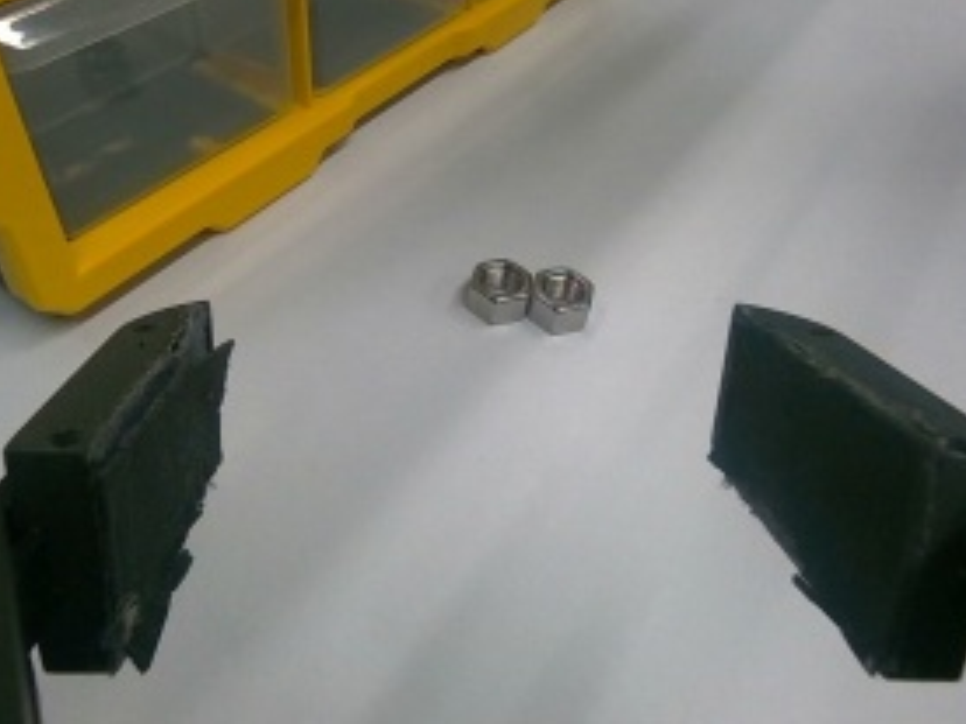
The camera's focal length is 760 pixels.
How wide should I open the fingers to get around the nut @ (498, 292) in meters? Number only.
0.022
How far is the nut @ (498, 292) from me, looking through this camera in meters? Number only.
0.264
